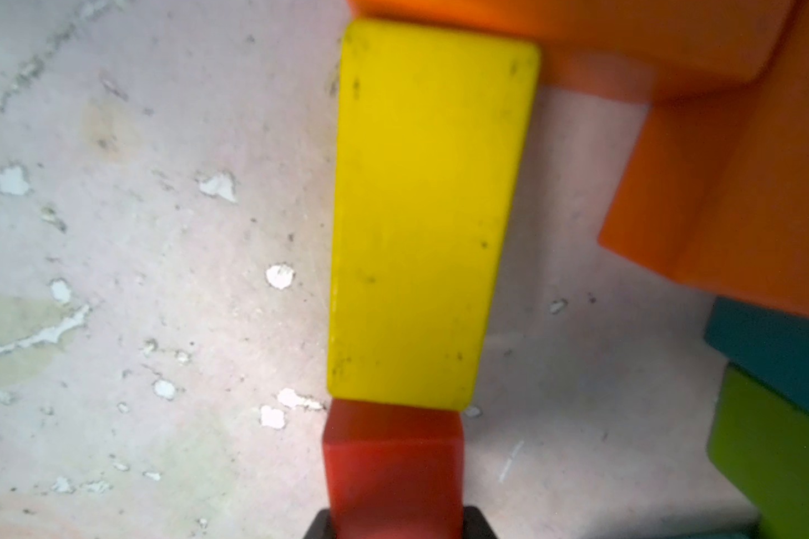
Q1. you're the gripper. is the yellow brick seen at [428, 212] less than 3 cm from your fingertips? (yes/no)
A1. no

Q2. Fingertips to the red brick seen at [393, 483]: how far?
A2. about 0.9 in

